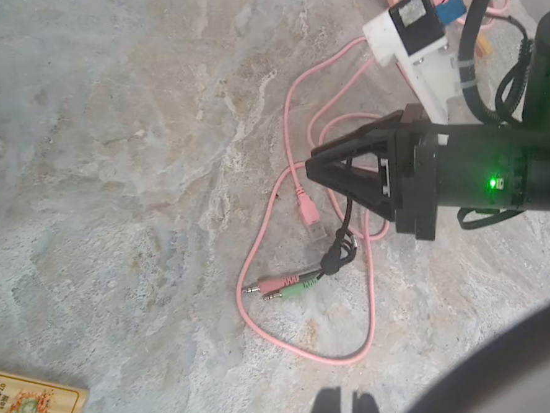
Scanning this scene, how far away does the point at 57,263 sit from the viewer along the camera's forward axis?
34.1 cm

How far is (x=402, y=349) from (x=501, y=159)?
0.637ft

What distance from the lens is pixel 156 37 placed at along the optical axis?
1.377 ft

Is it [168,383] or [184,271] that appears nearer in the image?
[168,383]

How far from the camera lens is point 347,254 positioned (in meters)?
0.39

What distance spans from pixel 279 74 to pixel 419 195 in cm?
23.4

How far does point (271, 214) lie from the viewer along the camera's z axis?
38.7 centimetres

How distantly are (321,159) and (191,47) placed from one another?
19.8 centimetres

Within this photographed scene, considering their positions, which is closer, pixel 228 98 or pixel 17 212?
pixel 17 212

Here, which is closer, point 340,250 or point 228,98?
point 340,250

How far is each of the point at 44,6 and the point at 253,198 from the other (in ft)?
0.82

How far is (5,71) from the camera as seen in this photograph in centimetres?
37.9

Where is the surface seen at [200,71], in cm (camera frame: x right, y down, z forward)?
(-6.9, -12.5, 41.8)

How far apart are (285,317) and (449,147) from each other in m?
0.19

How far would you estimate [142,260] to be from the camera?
1.157 feet

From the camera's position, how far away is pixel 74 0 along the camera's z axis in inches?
16.29

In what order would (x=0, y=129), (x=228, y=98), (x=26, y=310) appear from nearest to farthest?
(x=26, y=310) → (x=0, y=129) → (x=228, y=98)

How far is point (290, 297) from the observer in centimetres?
36.7

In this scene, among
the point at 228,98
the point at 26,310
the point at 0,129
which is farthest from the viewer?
the point at 228,98

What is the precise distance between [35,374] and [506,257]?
42.8 centimetres

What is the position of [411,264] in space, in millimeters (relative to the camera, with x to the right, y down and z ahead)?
(137, 54, 401)

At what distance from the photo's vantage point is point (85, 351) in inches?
12.87

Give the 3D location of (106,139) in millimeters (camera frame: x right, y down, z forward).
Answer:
(-138, -55, 378)
